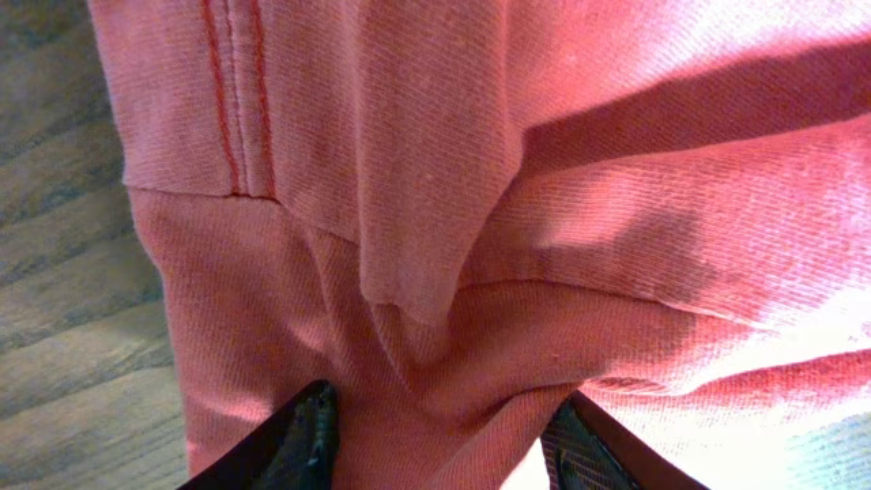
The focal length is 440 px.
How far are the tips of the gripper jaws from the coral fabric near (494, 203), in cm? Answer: Roughly 4.5 centimetres.
